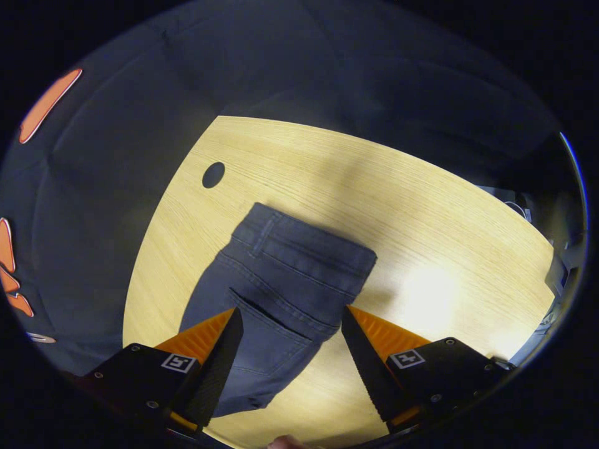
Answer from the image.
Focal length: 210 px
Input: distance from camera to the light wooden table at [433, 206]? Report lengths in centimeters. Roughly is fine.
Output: 19 centimeters
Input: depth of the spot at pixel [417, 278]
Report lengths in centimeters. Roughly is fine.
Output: 18 centimeters
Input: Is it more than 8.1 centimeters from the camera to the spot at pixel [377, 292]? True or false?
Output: true
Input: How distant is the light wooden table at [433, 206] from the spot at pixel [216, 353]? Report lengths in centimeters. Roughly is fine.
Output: 25 centimeters
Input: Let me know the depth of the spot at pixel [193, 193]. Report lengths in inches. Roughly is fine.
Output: 14 inches
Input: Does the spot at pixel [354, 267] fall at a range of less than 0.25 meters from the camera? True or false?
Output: true
